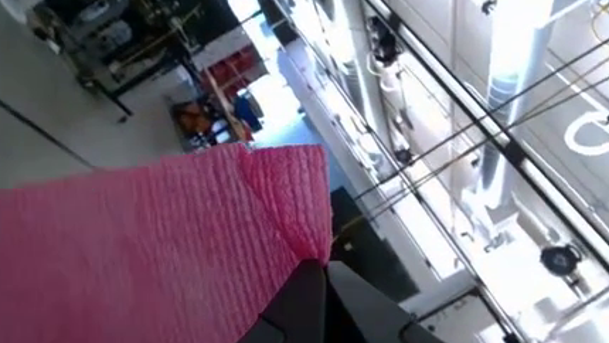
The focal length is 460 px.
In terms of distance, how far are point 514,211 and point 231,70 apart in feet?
10.16

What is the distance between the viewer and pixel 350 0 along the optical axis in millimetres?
4777

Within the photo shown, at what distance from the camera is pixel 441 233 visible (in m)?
4.70

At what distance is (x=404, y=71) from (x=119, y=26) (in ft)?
9.17

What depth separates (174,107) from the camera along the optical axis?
5122 mm

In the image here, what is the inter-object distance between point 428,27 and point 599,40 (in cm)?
163.0

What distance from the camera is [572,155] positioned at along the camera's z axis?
3.45 metres

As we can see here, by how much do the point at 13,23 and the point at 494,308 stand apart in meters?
4.69

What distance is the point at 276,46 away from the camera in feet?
16.52

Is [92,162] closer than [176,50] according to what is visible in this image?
Yes

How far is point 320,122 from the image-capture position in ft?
16.28

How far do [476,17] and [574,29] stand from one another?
714 mm

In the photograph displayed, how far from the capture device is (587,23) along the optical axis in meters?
2.80

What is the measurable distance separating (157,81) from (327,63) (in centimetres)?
184.4

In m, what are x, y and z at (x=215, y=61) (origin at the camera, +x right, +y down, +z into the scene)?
(-0.924, -1.131, 4.767)

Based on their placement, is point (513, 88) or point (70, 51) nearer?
point (513, 88)

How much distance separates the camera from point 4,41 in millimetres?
3152

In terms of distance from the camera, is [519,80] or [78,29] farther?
[78,29]

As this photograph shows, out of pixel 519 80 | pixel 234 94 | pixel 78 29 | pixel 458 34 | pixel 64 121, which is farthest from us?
pixel 234 94

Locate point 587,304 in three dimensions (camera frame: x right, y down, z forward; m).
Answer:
(2.173, 1.026, 3.593)

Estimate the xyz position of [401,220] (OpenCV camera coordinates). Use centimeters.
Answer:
(97.8, 50.3, 472.4)

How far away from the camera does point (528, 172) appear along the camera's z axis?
2601mm

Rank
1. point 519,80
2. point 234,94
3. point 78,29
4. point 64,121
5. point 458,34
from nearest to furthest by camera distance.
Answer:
point 519,80 → point 64,121 → point 458,34 → point 78,29 → point 234,94
